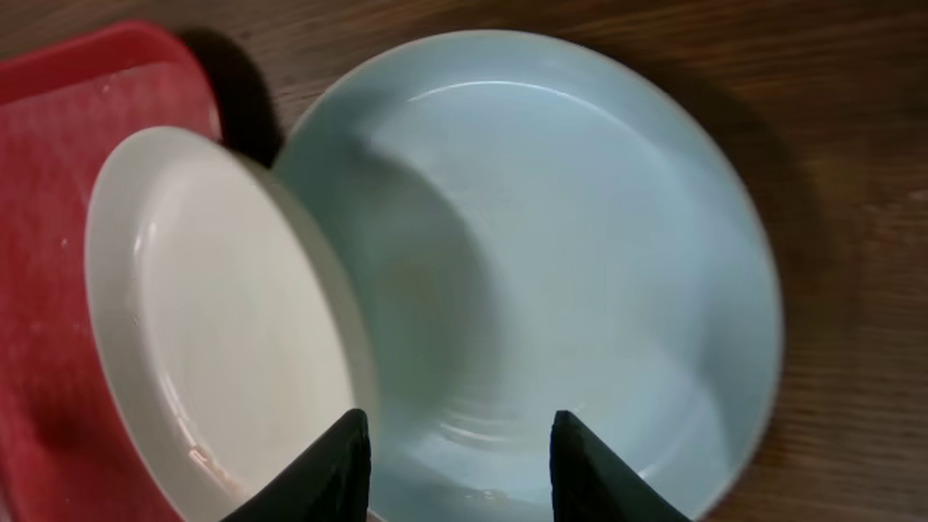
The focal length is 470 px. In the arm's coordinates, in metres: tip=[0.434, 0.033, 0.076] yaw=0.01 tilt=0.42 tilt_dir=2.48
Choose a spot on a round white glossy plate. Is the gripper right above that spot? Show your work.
Round white glossy plate: at (524, 196)
Going straight down, the gripper lands at: (534, 320)
Error right in the image ~ -0.005 m
Error up in the image ~ 0.045 m
Image right, in the arm's axes = (cos(yaw), sin(yaw)) = (cos(0.01), sin(0.01)) = (1.000, 0.010)
Image up, in the arm's axes = (-sin(yaw), cos(yaw)) = (-0.010, 1.000)
Move = error right * image right + error up * image up = -0.005 * (1.000, 0.010) + 0.045 * (-0.010, 1.000) = (-0.005, 0.045) m
New position = tip + move = (0.434, 0.033) + (-0.005, 0.045) = (0.429, 0.078) m
Distance to move = sqrt((-0.005)**2 + 0.045**2) = 0.045 m
Lined up (within 0.02 m)? 0.045 >= 0.02, so no
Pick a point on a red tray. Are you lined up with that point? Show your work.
Red tray: at (110, 84)
Going straight down, the gripper lands at: (534, 320)
Error right in the image ~ -0.214 m
Error up in the image ~ 0.096 m
Image right, in the arm's axes = (cos(yaw), sin(yaw)) = (cos(0.01), sin(0.01)) = (1.000, 0.010)
Image up, in the arm's axes = (-sin(yaw), cos(yaw)) = (-0.010, 1.000)
Move = error right * image right + error up * image up = -0.214 * (1.000, 0.010) + 0.096 * (-0.010, 1.000) = (-0.215, 0.094) m
New position = tip + move = (0.434, 0.033) + (-0.215, 0.094) = (0.219, 0.127) m
Distance to move = sqrt((-0.215)**2 + 0.094**2) = 0.235 m
Lined up (within 0.02 m)? 0.235 >= 0.02, so no
